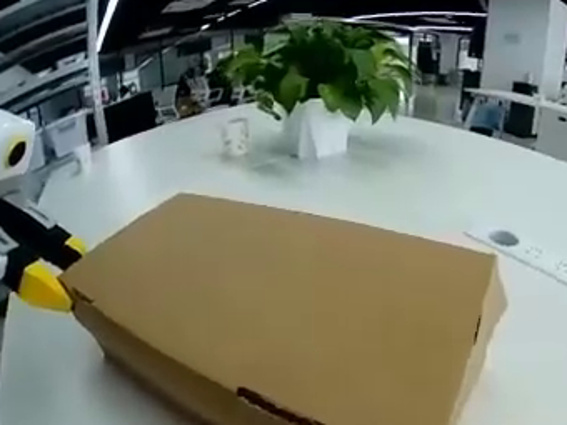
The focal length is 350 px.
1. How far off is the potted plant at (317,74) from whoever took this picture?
62.9 centimetres
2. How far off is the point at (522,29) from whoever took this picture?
392.9 centimetres
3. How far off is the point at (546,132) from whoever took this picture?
239.1 centimetres
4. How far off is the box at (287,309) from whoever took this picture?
16.1 centimetres
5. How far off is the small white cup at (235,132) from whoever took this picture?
80.7 centimetres
